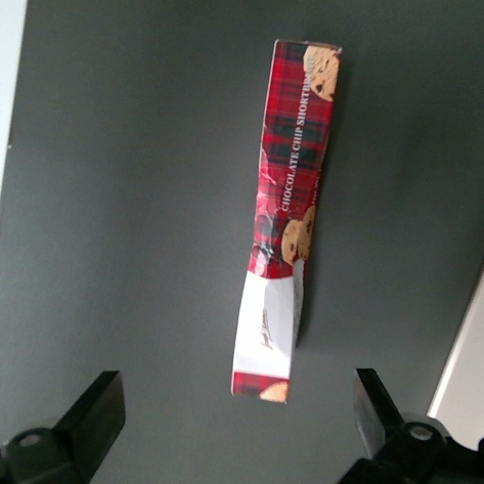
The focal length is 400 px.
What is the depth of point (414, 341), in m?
0.356
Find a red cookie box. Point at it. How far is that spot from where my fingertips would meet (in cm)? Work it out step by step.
Where the fingertips would meet: at (235, 370), depth ~ 16.3 cm
Red cookie box: at (288, 213), depth ~ 24.6 cm
Forward = object depth - fingertip depth = 24.6 - 16.3 = 8.3 cm
Right of the fingertips ~ 2.6 cm
Down from the fingertips ~ -7.1 cm
Straight-line distance = sqrt(forward**2 + right**2 + down**2) = sqrt(8.3**2 + 2.6**2 + (-7.1)**2) = 11.2 cm
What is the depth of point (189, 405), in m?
0.384
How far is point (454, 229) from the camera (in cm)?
33.5
